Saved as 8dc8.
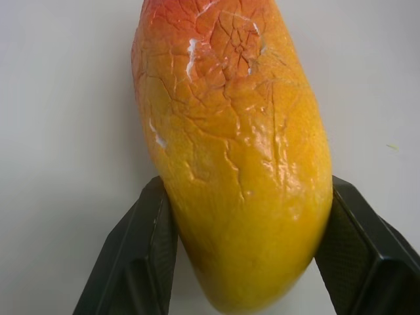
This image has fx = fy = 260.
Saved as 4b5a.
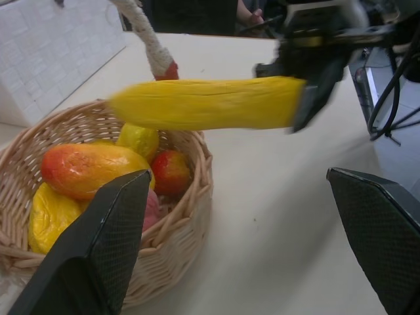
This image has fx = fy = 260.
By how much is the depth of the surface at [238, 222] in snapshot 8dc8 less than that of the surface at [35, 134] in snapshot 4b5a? 8.2 in
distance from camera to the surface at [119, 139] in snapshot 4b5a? 11.7 in
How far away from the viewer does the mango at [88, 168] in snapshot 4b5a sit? 9.3 in
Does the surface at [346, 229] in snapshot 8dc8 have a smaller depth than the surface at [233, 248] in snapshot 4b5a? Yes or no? yes
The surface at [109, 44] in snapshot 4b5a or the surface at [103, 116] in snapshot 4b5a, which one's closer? the surface at [103, 116] in snapshot 4b5a
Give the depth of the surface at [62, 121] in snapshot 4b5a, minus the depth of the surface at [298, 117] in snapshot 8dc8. 8.7 in
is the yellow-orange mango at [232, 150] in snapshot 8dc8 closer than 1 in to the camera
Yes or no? no
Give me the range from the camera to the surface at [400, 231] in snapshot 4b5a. 2.5 in
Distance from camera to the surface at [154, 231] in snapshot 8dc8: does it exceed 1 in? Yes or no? yes
